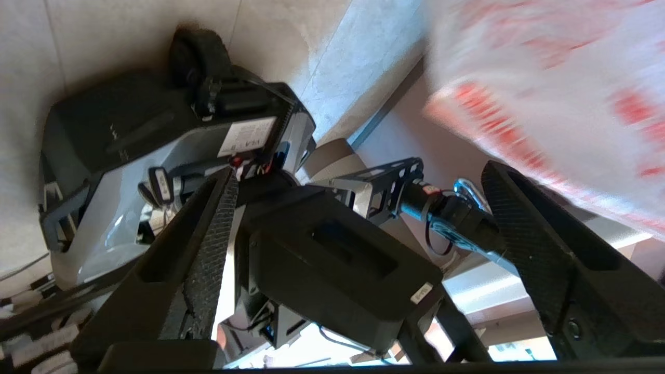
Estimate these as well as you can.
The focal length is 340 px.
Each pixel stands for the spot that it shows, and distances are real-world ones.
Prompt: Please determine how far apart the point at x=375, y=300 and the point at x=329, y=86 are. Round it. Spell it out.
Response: Eighty-six centimetres

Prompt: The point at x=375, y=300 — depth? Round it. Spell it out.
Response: Forty-one centimetres

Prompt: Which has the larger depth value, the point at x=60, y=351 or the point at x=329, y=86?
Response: The point at x=329, y=86

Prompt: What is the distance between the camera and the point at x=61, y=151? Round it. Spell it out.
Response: Fifty-six centimetres

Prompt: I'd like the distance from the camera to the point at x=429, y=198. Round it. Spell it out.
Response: Seventy-three centimetres

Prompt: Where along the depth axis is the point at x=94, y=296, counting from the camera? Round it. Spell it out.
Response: Thirty-six centimetres

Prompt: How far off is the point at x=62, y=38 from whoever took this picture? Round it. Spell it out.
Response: Fifty-three centimetres

